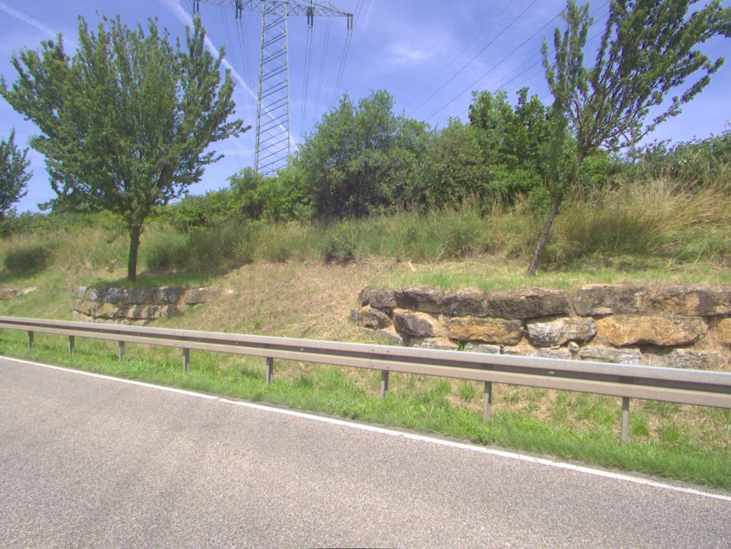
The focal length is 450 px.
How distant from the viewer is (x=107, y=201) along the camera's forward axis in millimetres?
12660

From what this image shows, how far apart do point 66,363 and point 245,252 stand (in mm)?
6263

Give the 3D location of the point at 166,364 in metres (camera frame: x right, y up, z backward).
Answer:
(-3.75, -1.63, -8.29)

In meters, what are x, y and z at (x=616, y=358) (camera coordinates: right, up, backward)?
(3.48, -1.12, -6.37)

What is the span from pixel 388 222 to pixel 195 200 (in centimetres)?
966

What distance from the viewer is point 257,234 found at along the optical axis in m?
14.7

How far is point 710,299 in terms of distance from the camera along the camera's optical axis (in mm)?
6120

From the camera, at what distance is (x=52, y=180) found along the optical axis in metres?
11.6

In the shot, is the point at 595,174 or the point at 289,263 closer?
the point at 595,174

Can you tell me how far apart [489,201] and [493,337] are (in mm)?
5309

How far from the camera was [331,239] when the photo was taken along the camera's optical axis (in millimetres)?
12813

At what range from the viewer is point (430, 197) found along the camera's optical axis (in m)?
12.2

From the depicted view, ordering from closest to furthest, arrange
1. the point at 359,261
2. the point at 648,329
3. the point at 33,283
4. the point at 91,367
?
1. the point at 648,329
2. the point at 91,367
3. the point at 359,261
4. the point at 33,283

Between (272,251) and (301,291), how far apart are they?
2.57 m

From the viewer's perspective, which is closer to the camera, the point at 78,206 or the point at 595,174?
the point at 595,174

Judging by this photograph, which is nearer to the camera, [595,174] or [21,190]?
[595,174]

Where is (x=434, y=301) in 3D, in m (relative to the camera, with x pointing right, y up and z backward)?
(1.15, -0.44, -7.58)

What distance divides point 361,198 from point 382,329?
6.02m

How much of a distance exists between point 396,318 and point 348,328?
1.30 meters

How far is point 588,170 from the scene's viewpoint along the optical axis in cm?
1092

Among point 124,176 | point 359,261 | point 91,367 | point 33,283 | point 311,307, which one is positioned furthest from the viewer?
point 33,283

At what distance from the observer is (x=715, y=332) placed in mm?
6209

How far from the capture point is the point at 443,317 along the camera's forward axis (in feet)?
25.1
